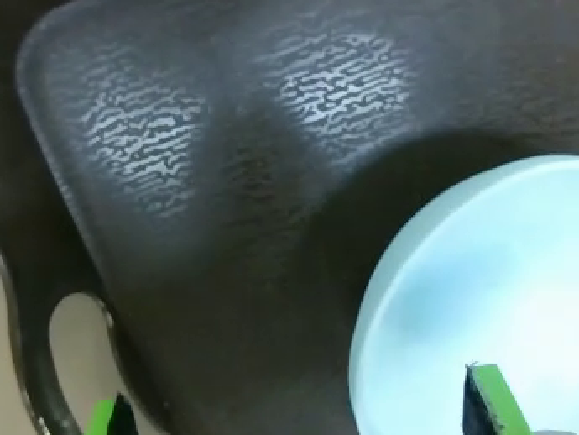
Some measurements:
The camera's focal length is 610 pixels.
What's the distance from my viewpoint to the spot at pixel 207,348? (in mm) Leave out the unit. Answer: 201
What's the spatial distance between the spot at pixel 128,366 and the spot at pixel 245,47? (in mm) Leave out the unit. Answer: 110
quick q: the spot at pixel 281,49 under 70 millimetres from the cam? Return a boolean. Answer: False
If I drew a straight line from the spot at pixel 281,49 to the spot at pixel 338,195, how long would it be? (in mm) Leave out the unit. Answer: 50
